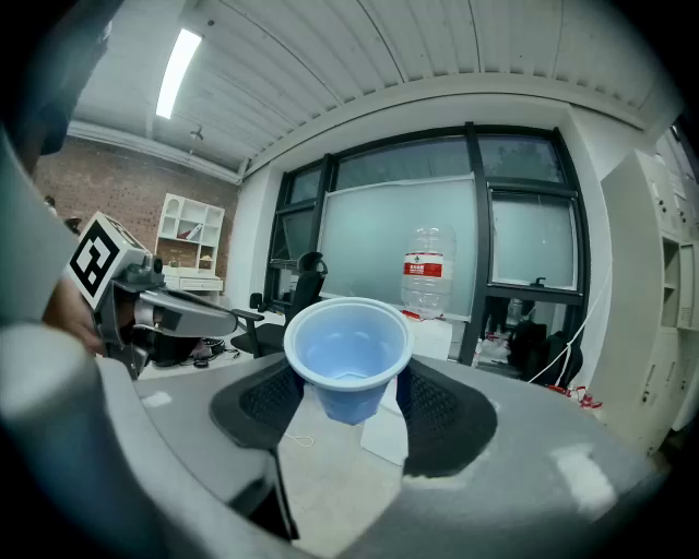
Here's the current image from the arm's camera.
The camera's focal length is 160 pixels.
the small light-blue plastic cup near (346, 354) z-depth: 11.0 centimeters
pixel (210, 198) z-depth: 218.8 centimeters
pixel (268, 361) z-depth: 7.1 centimeters
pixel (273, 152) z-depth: 194.4 centimeters
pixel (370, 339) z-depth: 10.7 centimeters
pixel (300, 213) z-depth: 209.6 centimeters
